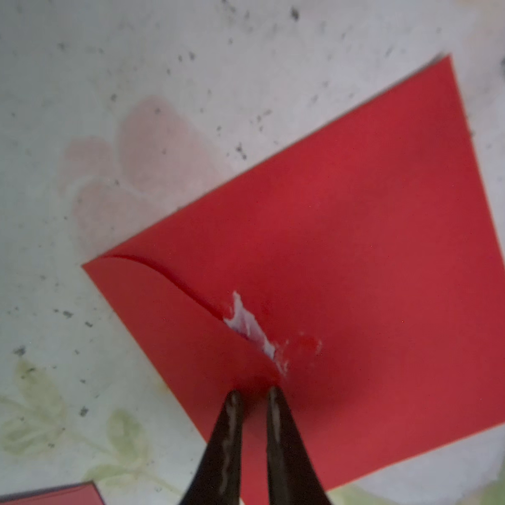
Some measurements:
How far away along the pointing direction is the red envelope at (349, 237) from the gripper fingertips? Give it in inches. 0.4 in more.
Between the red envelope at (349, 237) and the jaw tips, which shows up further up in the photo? In the photo, the red envelope at (349, 237) appears further up.
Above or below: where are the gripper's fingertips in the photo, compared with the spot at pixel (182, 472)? The gripper's fingertips appear above the spot at pixel (182, 472) in the photo.
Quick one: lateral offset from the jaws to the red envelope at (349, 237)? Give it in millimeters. I'd say 27 mm right.
